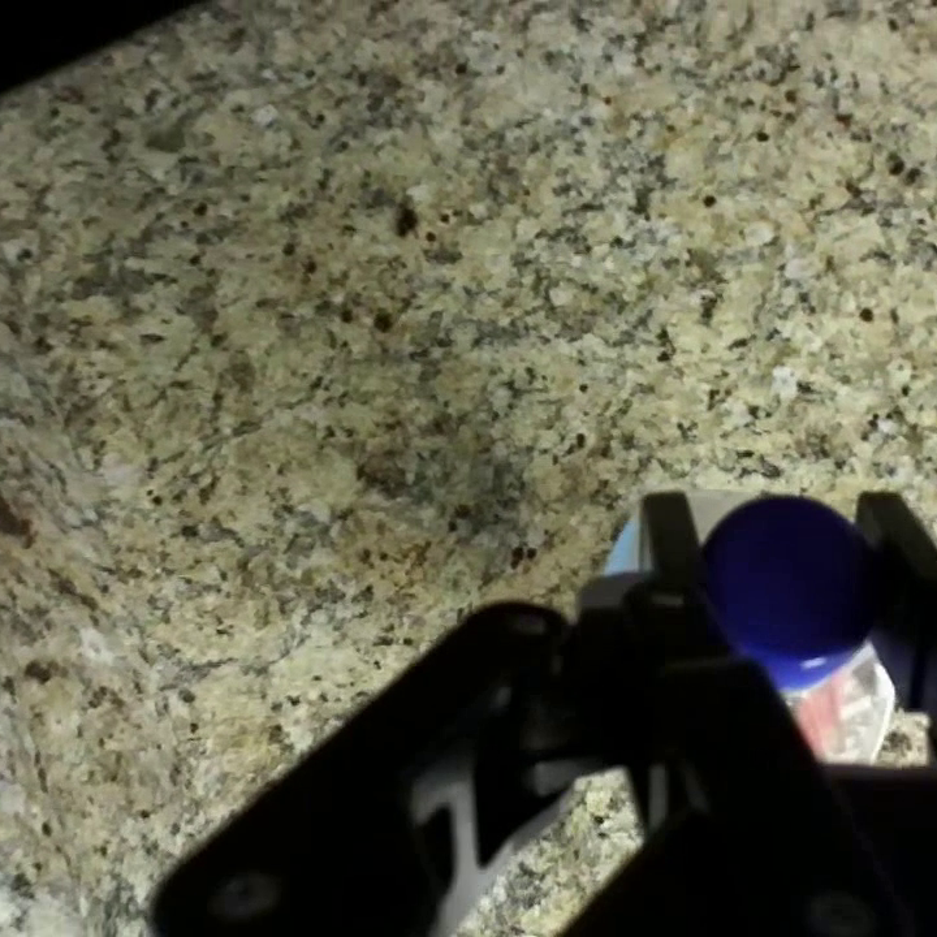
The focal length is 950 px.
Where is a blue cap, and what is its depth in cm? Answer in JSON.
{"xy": [785, 551], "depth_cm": 15.0}
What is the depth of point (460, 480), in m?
0.36
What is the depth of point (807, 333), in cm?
36.0
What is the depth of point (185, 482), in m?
0.37
